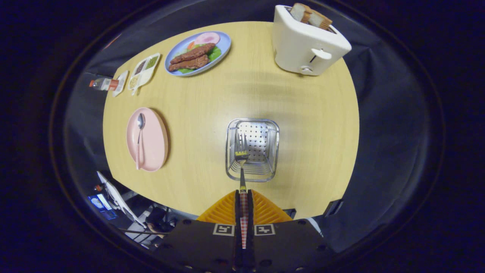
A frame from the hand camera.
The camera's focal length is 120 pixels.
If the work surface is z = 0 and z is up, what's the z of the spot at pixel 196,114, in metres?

approximately 0.000 metres

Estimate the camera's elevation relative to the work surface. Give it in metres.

approximately 0.270 metres

